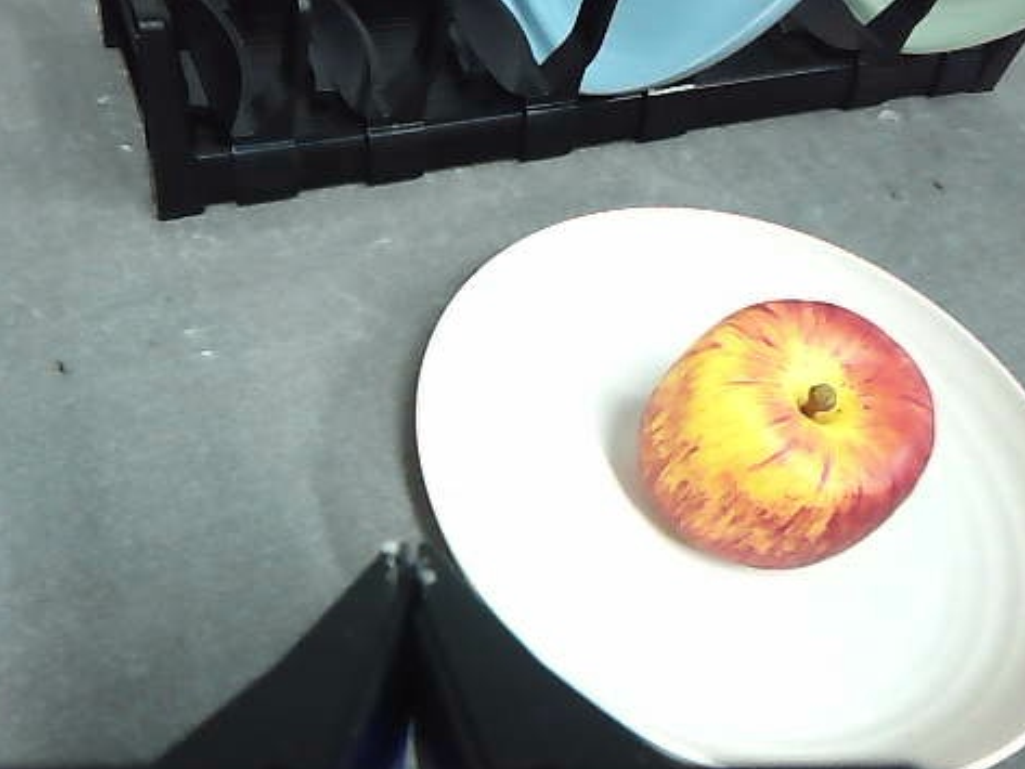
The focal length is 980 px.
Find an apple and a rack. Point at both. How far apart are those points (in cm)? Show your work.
Apple: pixel (789, 429), depth ≈ 24.9 cm
Rack: pixel (427, 79), depth ≈ 36.4 cm
Difference across the image ≈ 15.3 cm
Depth difference = 36.4 - 24.9 = 11.5 cm
Distance = √(difference across the image² + depth difference²) = √(15.3² + 11.5²) = 19.1 cm
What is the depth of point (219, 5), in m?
0.396
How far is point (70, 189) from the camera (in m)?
0.359
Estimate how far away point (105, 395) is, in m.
0.306
